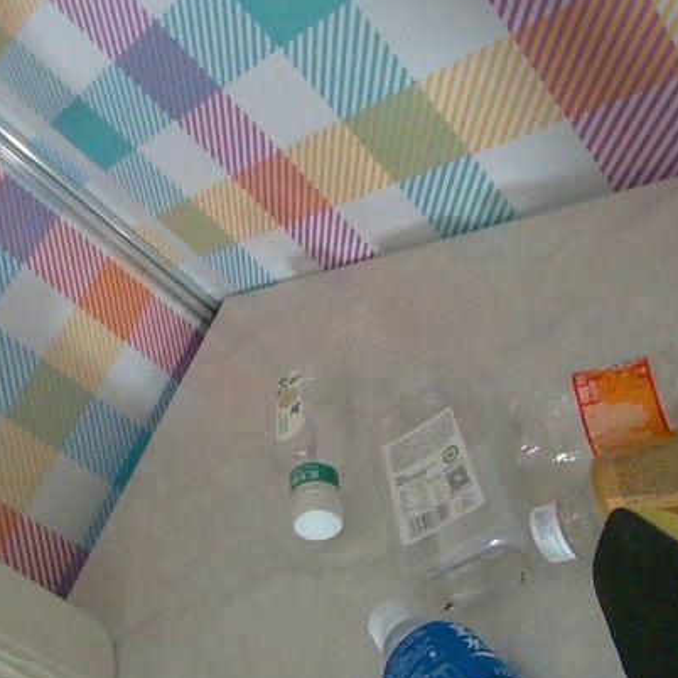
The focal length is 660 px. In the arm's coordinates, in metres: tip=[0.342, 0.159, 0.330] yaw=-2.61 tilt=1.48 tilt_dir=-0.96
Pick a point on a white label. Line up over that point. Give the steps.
White label: at (427, 464)
Going straight down, the gripper lands: below the image
Gap right in the image ≈ -0.086 m
Gap up in the image ≈ 0.252 m
Image right, in the arm's axes = (cos(yaw), sin(yaw)) = (cos(-2.61), sin(-2.61)) = (-0.862, -0.507)
Image up, in the arm's axes = (-sin(yaw), cos(yaw)) = (0.507, -0.862)
Move = gap right · image right + gap up · image up = -0.086 · (-0.862, -0.507) + 0.252 · (0.507, -0.862) = (0.202, -0.174) m
Target = tip + move = (0.342, 0.159) + (0.202, -0.174) = (0.544, -0.015) m
Distance to move = √(0.202² + (-0.174)²) = 0.267 m
Already lined up (within 0.02 m)? 0.267 ≥ 0.02, so no
